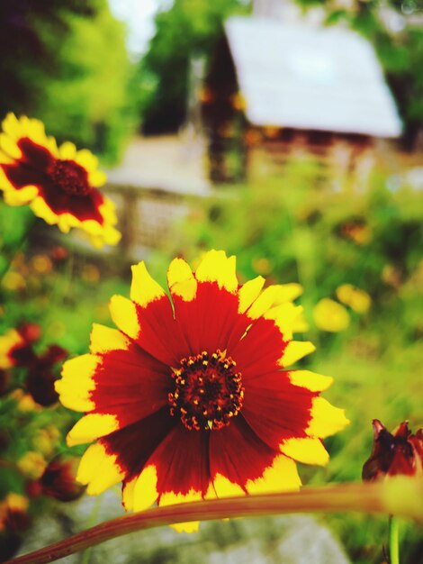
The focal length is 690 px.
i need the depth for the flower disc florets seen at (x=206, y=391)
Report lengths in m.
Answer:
0.097 metres
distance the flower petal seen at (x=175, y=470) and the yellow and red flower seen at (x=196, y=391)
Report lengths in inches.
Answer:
0.5 inches
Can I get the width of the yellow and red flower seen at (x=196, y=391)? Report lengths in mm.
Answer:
37 millimetres
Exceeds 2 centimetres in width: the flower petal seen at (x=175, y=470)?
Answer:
no
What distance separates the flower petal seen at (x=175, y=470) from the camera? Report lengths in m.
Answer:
0.092 metres
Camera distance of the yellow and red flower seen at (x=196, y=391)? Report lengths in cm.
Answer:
9.8 centimetres
